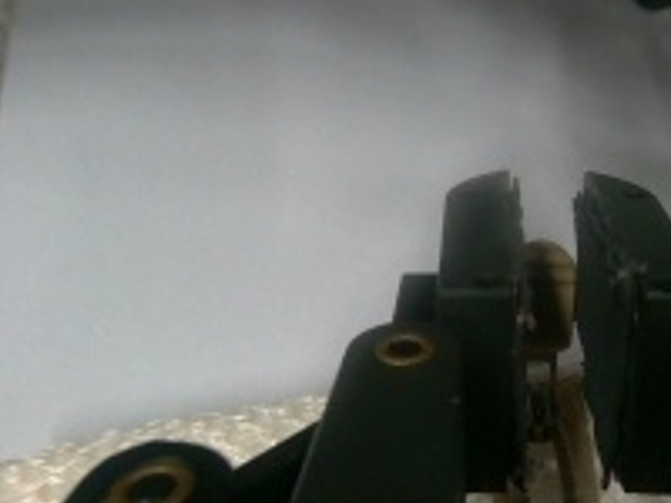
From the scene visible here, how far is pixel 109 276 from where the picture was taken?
0.137m

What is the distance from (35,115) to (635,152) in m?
0.115

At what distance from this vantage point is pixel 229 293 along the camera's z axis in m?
0.132

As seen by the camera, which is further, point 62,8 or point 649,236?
point 62,8

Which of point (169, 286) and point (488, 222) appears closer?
point (488, 222)

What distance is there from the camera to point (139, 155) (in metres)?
0.144

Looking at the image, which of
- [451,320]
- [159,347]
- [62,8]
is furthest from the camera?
[62,8]

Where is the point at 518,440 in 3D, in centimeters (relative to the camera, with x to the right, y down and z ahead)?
(1.9, 2.0, 7.5)

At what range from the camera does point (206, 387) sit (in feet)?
0.418

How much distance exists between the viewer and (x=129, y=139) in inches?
5.74

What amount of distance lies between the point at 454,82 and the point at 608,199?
61mm

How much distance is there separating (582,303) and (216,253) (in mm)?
69

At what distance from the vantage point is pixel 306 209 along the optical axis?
0.442 ft

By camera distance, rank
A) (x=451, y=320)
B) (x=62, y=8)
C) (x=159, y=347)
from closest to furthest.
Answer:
1. (x=451, y=320)
2. (x=159, y=347)
3. (x=62, y=8)

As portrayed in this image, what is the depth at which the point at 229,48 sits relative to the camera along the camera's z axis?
0.149m

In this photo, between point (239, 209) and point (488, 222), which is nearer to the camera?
point (488, 222)

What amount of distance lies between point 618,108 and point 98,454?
0.105m

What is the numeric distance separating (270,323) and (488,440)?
0.060 m

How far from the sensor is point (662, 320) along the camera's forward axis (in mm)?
66

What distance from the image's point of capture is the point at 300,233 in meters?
0.134

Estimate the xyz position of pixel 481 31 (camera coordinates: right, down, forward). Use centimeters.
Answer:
(2.9, -4.4, 14.1)

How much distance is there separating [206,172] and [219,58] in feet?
0.081

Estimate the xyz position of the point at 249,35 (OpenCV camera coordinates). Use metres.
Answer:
(-0.017, -0.044, 0.149)
